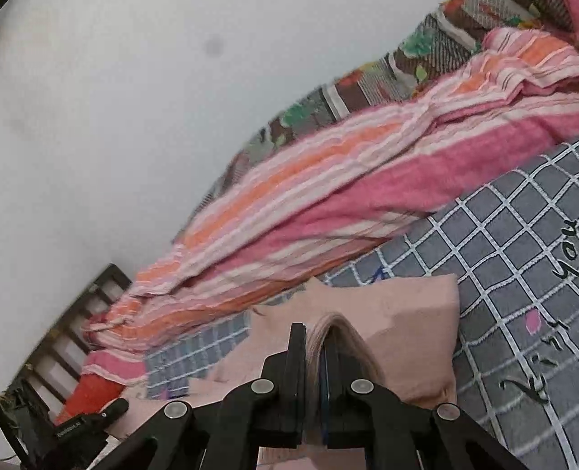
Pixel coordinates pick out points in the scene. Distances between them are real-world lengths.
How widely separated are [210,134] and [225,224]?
0.328 metres

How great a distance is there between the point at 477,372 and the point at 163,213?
0.954 m

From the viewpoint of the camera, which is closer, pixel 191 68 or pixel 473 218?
pixel 473 218

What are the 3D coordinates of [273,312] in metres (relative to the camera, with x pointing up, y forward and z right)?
(-0.119, 0.415, -0.025)

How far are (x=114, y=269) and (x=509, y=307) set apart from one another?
1472 millimetres

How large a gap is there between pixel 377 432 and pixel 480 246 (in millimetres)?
274

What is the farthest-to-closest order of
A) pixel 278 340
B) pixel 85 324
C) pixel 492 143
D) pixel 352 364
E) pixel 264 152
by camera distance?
1. pixel 85 324
2. pixel 264 152
3. pixel 278 340
4. pixel 492 143
5. pixel 352 364

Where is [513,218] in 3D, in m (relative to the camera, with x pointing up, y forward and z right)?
(0.025, 0.231, 0.239)

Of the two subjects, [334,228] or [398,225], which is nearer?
[398,225]

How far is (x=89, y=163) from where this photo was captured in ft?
2.796

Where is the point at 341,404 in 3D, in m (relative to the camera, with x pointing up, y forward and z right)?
(-0.051, 0.072, 0.015)

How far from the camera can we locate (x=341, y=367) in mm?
89

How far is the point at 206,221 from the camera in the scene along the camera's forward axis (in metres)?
0.533

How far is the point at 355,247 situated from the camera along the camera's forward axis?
38.7cm

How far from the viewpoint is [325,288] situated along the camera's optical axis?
0.378 m

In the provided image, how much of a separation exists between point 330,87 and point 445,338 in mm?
468

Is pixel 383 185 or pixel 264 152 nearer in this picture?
pixel 383 185

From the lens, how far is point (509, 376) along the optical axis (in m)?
0.139

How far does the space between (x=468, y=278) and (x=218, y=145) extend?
643 millimetres

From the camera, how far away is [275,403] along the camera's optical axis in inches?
2.86

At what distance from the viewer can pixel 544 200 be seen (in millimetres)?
203

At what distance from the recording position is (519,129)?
24.1cm

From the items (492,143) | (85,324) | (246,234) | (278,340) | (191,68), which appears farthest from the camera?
(85,324)
